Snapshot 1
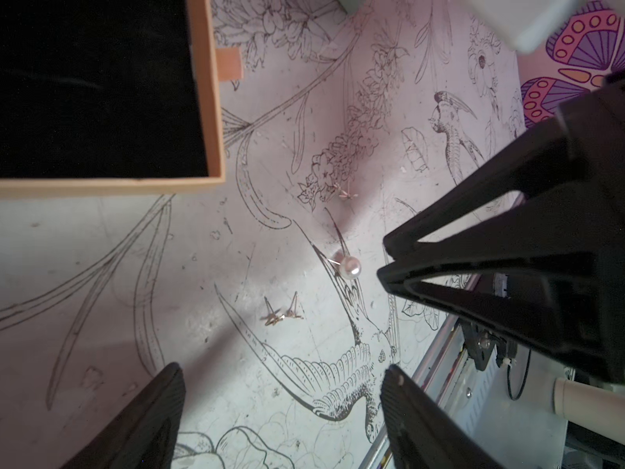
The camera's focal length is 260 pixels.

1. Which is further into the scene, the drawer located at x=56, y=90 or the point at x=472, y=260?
The point at x=472, y=260
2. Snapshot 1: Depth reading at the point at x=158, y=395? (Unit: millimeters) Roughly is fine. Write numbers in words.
Seventy-three millimetres
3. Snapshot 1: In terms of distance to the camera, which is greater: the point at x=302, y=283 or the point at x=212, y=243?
The point at x=302, y=283
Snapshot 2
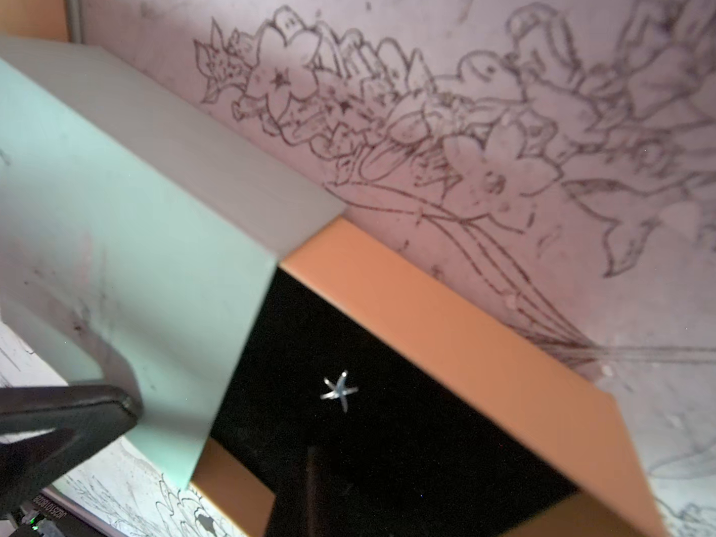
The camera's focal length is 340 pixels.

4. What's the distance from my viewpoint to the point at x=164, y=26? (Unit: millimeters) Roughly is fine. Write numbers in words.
Eighty-six millimetres
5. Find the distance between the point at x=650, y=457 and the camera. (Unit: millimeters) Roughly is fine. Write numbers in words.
Eighty-nine millimetres
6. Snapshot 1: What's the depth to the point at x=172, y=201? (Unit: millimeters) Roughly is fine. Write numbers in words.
One hundred two millimetres
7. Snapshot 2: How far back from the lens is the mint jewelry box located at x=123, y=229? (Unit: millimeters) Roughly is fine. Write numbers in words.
Sixty-eight millimetres
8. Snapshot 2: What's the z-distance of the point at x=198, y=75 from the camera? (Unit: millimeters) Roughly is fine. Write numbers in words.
Eighty-eight millimetres
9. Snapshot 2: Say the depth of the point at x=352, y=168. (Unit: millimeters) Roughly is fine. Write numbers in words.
Eighty-five millimetres
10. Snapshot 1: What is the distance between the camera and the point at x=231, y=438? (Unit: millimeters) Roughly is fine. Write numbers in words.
One hundred twenty-one millimetres
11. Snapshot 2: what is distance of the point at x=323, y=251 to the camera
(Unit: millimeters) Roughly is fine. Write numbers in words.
Sixty-eight millimetres
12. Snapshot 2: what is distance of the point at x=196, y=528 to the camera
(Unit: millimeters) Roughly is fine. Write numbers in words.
One hundred eighty-six millimetres
